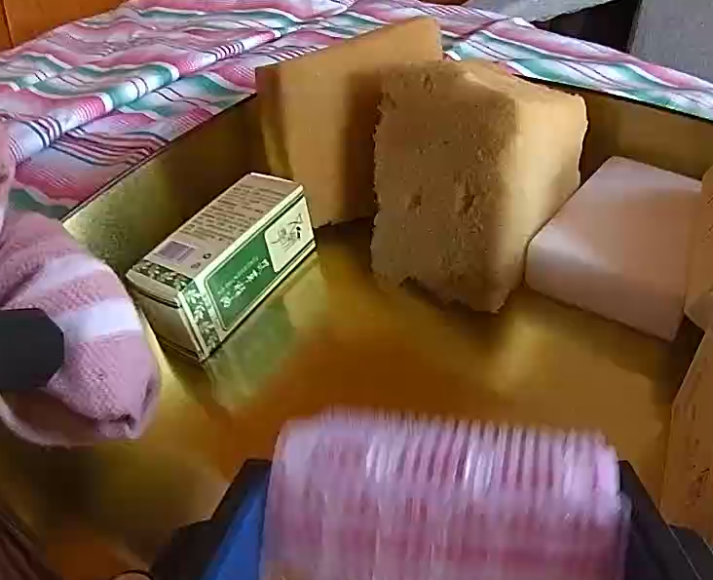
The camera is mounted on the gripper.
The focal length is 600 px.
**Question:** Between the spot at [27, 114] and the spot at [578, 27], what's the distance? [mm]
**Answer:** Best guess: 908 millimeters.

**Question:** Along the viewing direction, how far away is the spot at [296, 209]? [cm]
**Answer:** Looks like 23.0 centimeters.

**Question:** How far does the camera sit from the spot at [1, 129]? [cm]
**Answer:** It's about 14.4 centimeters away.

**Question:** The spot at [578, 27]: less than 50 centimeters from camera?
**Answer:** nope

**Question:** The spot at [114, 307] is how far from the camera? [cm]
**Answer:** I'd estimate 14.5 centimeters.

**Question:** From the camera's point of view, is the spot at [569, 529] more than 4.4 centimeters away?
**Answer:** yep

